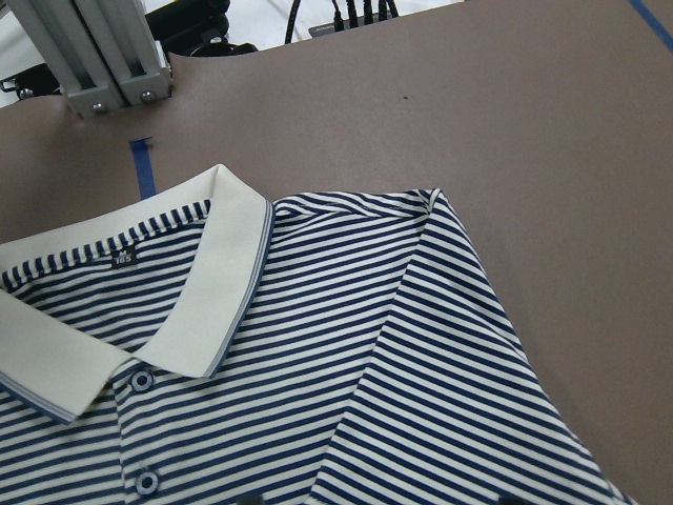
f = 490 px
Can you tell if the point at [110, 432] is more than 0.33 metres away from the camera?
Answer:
Nope
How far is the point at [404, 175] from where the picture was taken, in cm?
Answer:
32.1 centimetres
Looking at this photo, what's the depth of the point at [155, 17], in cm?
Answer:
43.3 centimetres
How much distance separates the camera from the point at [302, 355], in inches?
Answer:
10.3 inches
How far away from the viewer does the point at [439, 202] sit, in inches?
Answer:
11.3 inches
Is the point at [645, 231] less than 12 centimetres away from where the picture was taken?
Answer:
Nope
